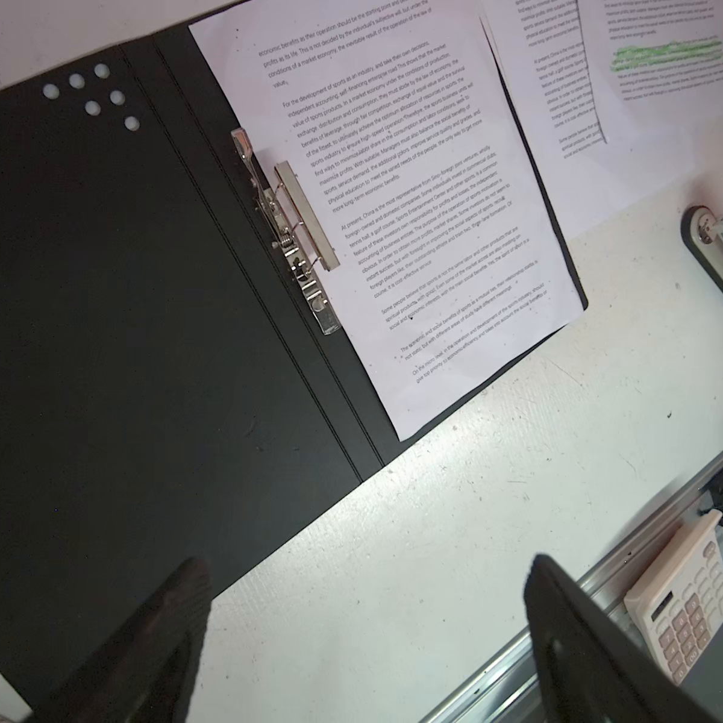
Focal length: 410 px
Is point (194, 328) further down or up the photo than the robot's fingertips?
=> up
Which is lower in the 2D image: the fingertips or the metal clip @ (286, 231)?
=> the fingertips
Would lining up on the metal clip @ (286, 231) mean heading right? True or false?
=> false
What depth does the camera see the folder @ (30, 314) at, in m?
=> 0.233 metres
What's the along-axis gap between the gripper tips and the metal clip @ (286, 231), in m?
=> 0.219 metres
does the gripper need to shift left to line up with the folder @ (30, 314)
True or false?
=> true
